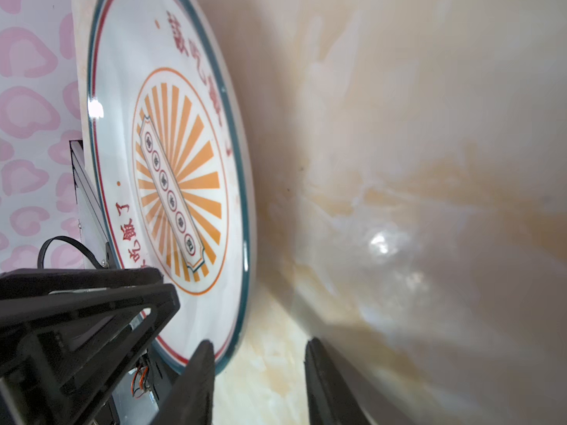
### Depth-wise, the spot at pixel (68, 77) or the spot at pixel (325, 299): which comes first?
The spot at pixel (325, 299) is the nearer one.

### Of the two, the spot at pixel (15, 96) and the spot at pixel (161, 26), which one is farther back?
I'd go with the spot at pixel (15, 96).

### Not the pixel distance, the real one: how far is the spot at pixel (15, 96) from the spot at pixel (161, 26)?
About 38.2 cm, straight-line.

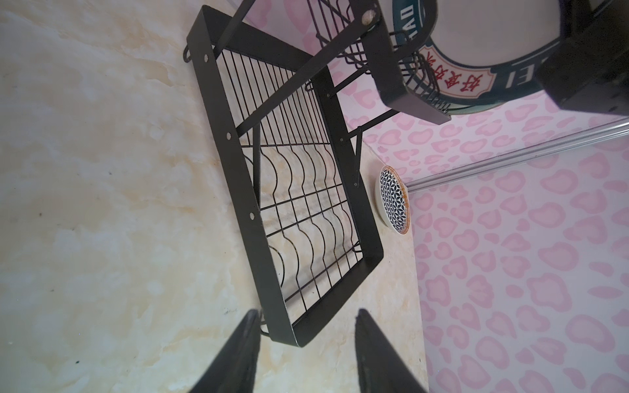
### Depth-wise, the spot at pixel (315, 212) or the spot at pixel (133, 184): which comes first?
The spot at pixel (133, 184) is the nearer one.

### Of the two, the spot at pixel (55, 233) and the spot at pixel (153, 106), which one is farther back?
I'd go with the spot at pixel (153, 106).

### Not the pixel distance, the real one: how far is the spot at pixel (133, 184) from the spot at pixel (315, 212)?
About 28.2 cm, straight-line.

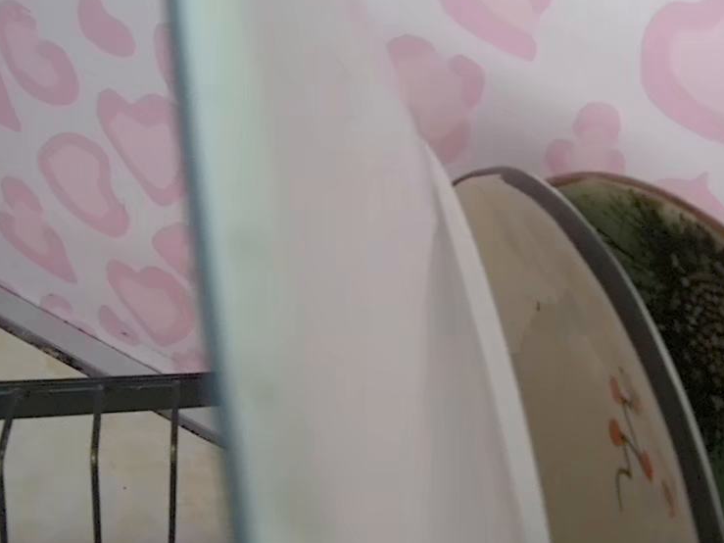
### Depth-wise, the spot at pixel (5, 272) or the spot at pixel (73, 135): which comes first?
The spot at pixel (73, 135) is the nearer one.

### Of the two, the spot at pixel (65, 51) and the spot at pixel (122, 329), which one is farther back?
I'd go with the spot at pixel (122, 329).

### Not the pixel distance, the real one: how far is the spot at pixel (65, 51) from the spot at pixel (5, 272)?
About 23.3 cm, straight-line.

